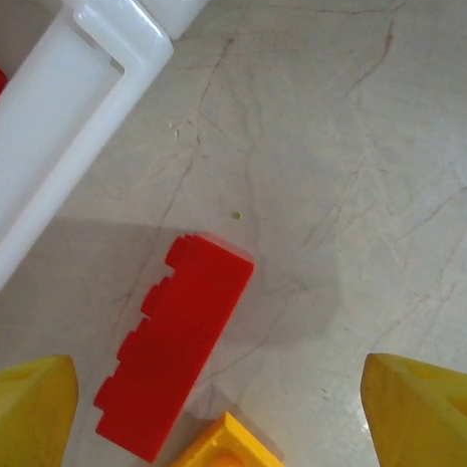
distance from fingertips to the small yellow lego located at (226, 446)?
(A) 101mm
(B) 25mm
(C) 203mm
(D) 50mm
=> (D)
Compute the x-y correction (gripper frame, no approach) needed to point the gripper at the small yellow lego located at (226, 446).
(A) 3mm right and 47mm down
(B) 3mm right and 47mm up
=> (A)
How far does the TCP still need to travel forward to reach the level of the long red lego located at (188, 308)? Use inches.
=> 0.8in
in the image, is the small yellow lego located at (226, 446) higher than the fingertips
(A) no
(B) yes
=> (A)
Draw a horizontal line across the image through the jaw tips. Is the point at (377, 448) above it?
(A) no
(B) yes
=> (A)
